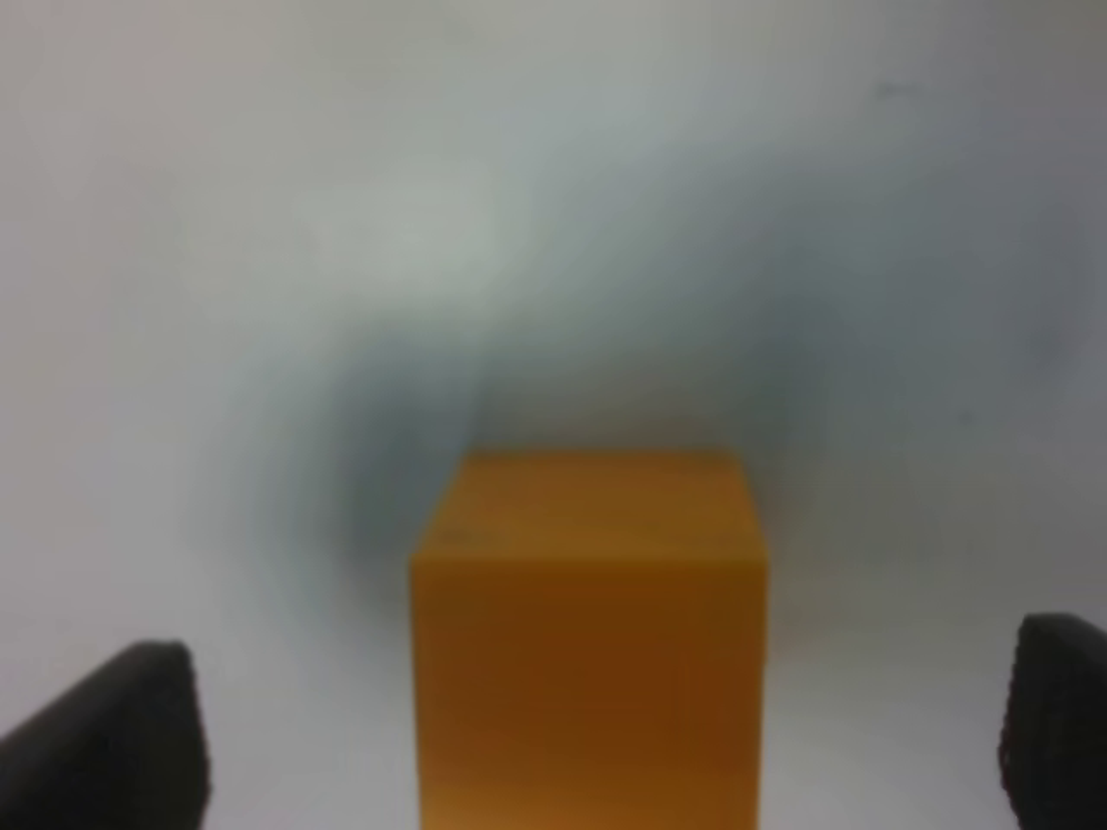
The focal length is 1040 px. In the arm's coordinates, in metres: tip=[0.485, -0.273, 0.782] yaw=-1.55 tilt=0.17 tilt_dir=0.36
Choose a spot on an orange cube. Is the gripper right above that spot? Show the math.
Orange cube: at (588, 640)
Where the gripper would land: (590, 689)
Offset right in the image ≈ 0.000 m
Offset up in the image ≈ 0.007 m
Image right, in the arm's axes = (cos(yaw), sin(yaw)) = (cos(-1.55), sin(-1.55)) = (0.021, -1.000)
Image up, in the arm's axes = (-sin(yaw), cos(yaw)) = (1.000, 0.021)
Move = offset right * image right + offset up * image up = 0.000 * (0.021, -1.000) + 0.007 * (1.000, 0.021) = (0.007, 0.000) m
New position = tip + move = (0.485, -0.273) + (0.007, 0.000) = (0.492, -0.273) m
Distance to move = sqrt(0.007^2 + 0.000^2) = 0.007 m
Lined up (within 0.02 m)? 0.007 < 0.02, so yes
